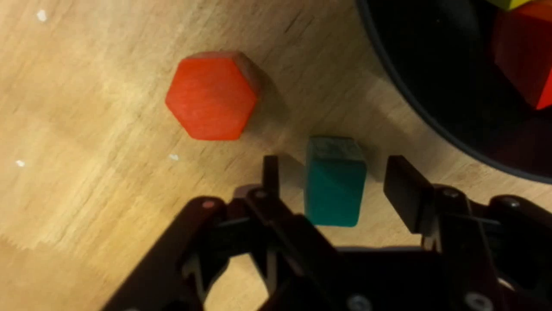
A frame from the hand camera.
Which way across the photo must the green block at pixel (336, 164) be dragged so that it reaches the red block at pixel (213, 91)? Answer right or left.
left
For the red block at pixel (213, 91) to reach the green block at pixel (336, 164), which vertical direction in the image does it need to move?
down
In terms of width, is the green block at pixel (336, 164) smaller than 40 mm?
Yes.
